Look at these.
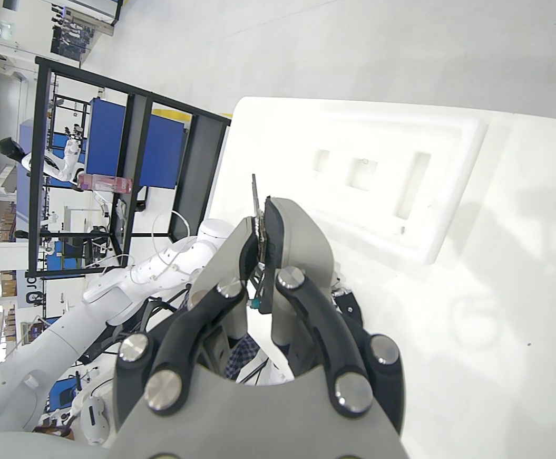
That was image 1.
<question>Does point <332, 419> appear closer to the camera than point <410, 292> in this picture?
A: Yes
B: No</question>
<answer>A</answer>
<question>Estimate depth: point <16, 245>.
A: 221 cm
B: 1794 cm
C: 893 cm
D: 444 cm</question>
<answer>D</answer>
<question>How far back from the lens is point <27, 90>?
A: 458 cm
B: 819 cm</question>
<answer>A</answer>
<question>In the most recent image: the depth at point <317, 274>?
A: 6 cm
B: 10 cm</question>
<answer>B</answer>
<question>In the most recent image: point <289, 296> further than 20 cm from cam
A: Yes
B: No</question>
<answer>B</answer>
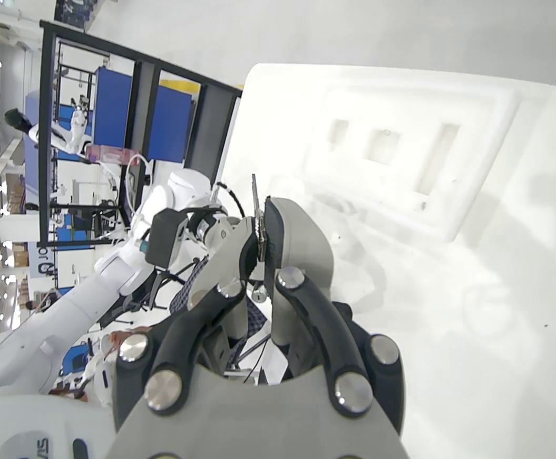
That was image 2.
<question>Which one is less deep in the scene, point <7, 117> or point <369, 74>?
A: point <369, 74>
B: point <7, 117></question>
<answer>A</answer>
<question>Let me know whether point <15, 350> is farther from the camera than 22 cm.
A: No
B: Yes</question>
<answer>B</answer>
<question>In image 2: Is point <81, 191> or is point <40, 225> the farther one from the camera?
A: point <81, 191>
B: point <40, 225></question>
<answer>A</answer>
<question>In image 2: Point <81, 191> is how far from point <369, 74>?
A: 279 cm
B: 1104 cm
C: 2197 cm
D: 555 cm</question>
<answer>D</answer>
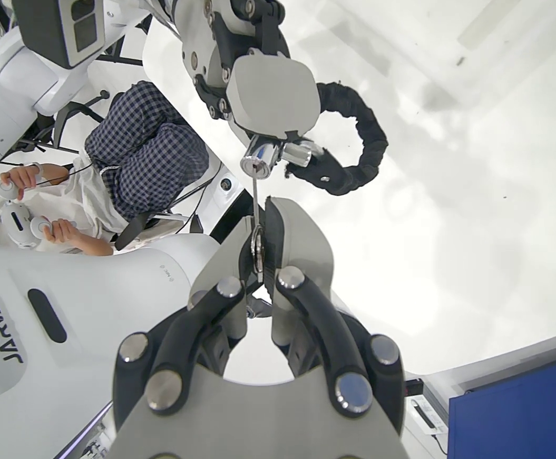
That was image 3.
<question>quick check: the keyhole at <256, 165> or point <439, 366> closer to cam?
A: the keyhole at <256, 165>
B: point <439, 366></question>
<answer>A</answer>
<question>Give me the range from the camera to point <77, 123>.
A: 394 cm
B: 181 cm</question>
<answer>B</answer>
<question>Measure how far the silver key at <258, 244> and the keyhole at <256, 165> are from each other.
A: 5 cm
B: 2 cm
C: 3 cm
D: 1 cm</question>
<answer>A</answer>
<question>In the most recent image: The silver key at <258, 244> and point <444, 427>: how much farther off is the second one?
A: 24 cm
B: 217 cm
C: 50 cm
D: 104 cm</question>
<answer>D</answer>
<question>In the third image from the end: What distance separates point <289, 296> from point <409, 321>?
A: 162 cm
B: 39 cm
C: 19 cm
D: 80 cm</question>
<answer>B</answer>
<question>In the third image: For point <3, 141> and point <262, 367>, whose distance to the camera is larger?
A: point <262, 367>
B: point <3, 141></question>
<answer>A</answer>
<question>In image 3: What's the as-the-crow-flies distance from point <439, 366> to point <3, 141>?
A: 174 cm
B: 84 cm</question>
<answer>B</answer>
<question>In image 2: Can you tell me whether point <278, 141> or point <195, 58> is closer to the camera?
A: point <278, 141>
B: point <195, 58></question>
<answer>A</answer>
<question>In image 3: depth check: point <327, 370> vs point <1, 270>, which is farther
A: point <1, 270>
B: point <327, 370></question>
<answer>A</answer>
